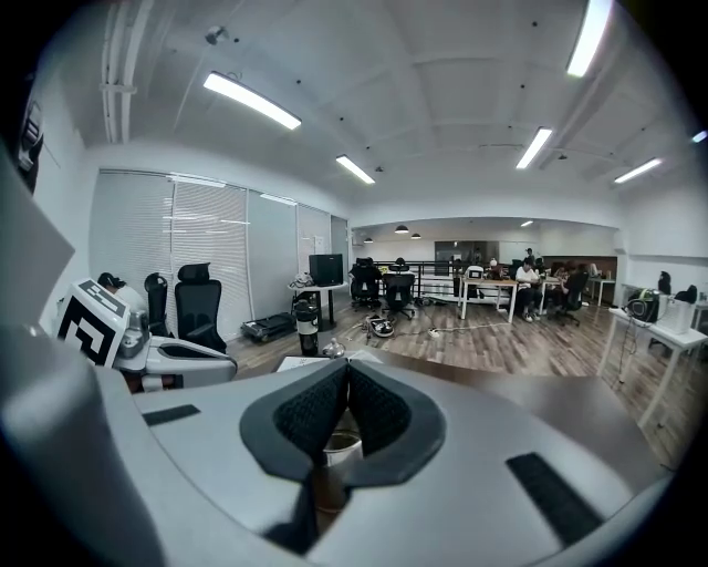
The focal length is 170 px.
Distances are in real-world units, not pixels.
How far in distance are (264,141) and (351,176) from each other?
2.547 meters

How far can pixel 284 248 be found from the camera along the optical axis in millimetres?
3040

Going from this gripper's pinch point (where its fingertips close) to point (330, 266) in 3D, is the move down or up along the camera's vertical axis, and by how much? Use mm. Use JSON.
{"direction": "up", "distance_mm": 238}

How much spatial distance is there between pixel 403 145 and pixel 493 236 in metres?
3.867

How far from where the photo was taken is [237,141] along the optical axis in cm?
192.0

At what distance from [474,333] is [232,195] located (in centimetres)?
426.0

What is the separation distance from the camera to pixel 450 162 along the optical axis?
3.346m

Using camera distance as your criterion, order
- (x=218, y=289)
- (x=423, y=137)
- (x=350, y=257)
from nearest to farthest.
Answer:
(x=218, y=289) < (x=423, y=137) < (x=350, y=257)

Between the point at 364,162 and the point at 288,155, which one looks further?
the point at 364,162

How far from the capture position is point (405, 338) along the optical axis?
7.434 feet

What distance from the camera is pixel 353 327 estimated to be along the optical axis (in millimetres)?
2766

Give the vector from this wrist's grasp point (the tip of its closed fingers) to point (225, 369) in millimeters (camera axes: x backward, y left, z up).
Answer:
(-36, 130, -45)

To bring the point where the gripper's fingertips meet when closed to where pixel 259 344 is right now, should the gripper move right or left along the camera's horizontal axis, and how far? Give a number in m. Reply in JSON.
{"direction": "left", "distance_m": 1.321}

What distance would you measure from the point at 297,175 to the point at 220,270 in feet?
7.901

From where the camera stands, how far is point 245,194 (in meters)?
2.271

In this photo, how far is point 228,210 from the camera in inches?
82.15

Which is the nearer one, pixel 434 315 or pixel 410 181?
pixel 434 315

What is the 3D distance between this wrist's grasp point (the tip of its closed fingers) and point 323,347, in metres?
0.636

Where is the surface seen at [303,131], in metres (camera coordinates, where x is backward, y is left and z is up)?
(-2.389, 0.871, 2.663)

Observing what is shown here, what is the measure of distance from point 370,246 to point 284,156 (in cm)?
409.9

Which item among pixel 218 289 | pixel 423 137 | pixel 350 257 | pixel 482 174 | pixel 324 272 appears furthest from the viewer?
pixel 350 257

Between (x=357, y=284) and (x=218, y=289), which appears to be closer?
(x=218, y=289)

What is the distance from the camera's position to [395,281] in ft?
8.854

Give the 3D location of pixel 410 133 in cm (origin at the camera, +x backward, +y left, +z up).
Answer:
(-268.2, -120.6, 296.2)

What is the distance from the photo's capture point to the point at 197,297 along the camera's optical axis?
1.114 meters

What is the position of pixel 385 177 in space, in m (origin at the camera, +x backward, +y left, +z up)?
(-4.222, -0.938, 2.814)

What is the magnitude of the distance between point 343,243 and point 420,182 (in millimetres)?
2692
